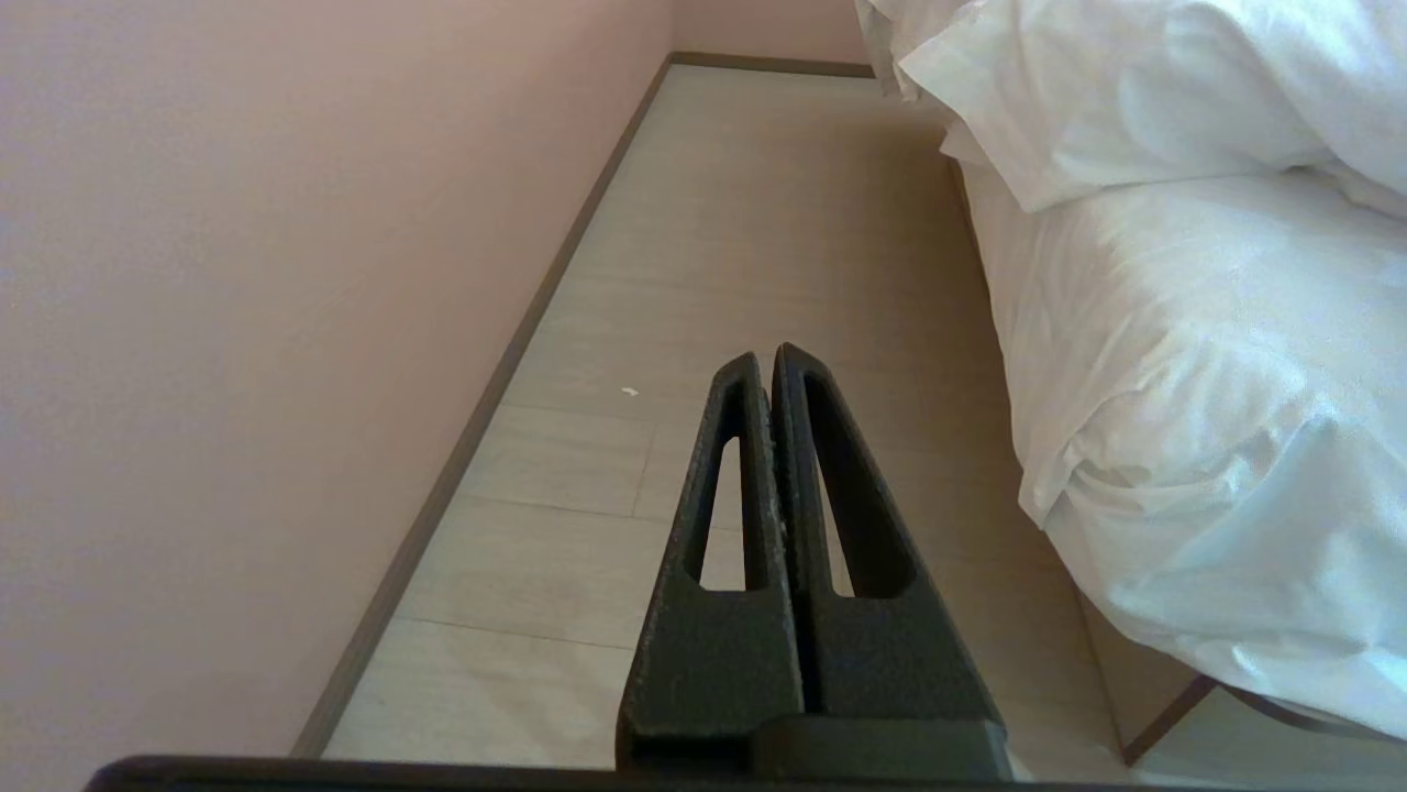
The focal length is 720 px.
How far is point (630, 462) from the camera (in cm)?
104.8
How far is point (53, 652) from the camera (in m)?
0.451
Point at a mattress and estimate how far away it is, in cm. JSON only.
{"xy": [1199, 298], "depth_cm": 46.5}
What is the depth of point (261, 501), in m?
0.624
